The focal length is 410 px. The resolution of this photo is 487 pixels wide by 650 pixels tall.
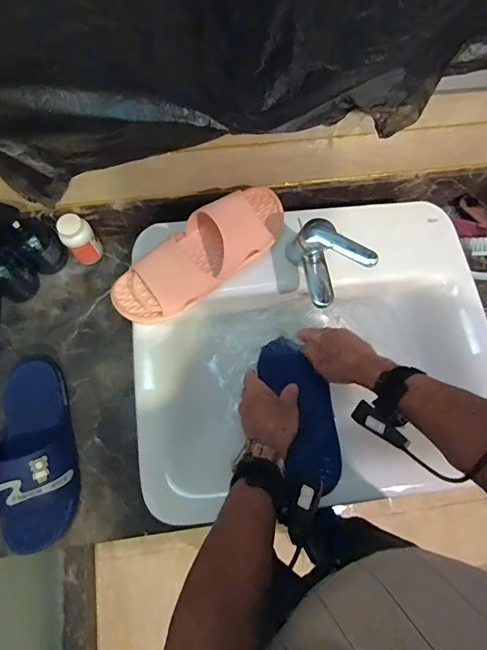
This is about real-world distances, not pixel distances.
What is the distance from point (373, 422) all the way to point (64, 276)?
57.3cm

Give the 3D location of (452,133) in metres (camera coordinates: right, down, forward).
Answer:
(0.328, -0.303, 0.619)

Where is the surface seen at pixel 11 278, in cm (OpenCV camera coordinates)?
(-39.0, -8.0, 66.5)

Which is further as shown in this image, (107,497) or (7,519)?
(107,497)

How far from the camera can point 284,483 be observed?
49.2 cm

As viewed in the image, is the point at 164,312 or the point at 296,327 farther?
the point at 296,327

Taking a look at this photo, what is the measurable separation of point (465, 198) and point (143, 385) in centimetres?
69.4

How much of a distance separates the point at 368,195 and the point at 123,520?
673 millimetres

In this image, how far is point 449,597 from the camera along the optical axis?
1.032 ft

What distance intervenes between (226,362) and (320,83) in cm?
43.8

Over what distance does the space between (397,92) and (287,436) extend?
430 millimetres

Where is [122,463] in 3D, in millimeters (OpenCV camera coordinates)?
(-194, 215, 668)

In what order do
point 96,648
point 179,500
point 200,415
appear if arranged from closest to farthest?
point 179,500 → point 200,415 → point 96,648

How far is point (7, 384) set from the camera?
26.47 inches

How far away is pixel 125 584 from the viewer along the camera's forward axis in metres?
1.24

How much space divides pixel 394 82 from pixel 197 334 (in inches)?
17.86

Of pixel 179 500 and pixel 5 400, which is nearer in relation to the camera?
pixel 179 500

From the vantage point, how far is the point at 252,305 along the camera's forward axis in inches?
28.40

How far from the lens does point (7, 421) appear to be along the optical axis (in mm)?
649

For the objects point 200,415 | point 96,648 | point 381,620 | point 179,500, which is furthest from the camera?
point 96,648

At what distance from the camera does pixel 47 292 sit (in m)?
0.73

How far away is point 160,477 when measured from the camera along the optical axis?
586 millimetres

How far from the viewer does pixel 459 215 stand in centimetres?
79.8
